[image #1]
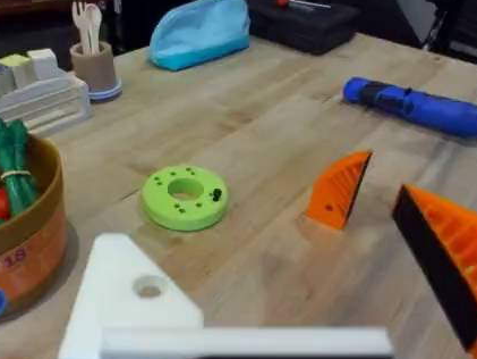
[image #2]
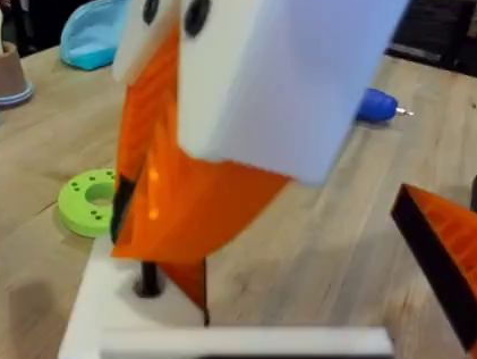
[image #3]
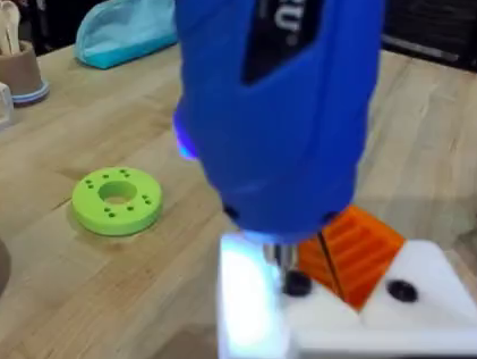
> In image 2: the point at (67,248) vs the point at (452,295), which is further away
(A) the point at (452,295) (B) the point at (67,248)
(B) the point at (67,248)
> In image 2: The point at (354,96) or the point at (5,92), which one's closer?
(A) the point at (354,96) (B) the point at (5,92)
(A) the point at (354,96)
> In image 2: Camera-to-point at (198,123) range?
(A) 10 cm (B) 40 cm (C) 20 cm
(A) 10 cm
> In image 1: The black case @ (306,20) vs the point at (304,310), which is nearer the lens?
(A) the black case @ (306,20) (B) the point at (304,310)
(B) the point at (304,310)
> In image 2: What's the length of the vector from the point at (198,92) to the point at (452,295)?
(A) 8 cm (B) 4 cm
(A) 8 cm
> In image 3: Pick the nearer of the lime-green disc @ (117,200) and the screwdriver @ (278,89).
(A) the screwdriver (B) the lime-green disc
(A) the screwdriver
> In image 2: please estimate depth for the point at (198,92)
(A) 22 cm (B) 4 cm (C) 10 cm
(C) 10 cm
